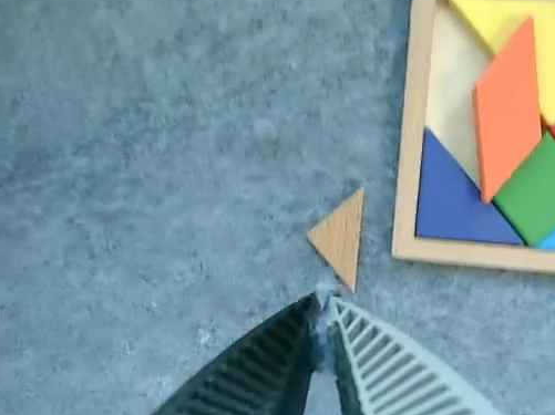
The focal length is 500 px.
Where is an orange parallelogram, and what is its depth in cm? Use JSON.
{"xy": [506, 110], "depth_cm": 20.6}
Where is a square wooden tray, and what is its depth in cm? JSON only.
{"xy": [408, 131], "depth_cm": 21.9}
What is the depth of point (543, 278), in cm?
23.3
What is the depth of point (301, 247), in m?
0.238
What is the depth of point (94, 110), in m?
0.235
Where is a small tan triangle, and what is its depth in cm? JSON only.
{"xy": [341, 239], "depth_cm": 23.2}
